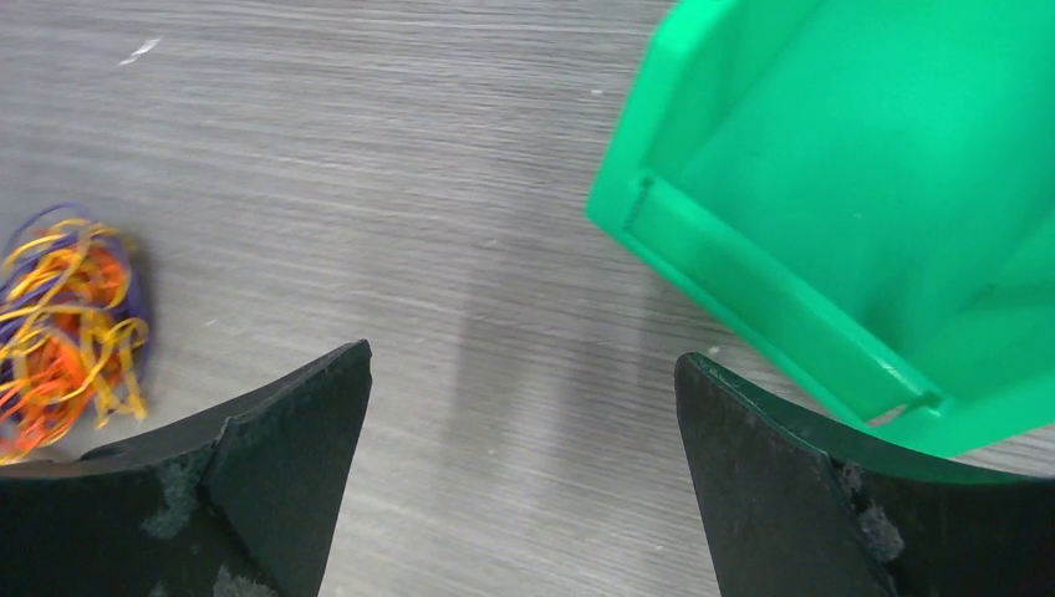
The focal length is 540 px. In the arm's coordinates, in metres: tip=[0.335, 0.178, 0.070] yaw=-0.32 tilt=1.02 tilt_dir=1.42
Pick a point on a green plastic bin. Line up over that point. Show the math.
Green plastic bin: pixel (825, 185)
Where the gripper would land: (562, 361)
Error right in the image: about 0.095 m
Error up in the image: about 0.061 m
Image right, in the arm's axes = (cos(yaw), sin(yaw)) = (cos(-0.32), sin(-0.32)) = (0.949, -0.315)
Image up, in the arm's axes = (-sin(yaw), cos(yaw)) = (0.315, 0.949)
Move = error right * image right + error up * image up = 0.095 * (0.949, -0.315) + 0.061 * (0.315, 0.949) = (0.109, 0.028) m
Goal = tip + move = (0.335, 0.178) + (0.109, 0.028) = (0.444, 0.206) m
Length of the move = sqrt(0.109^2 + 0.028^2) = 0.113 m
Lined up before the move (within 0.02 m)? 0.113 >= 0.02, so no
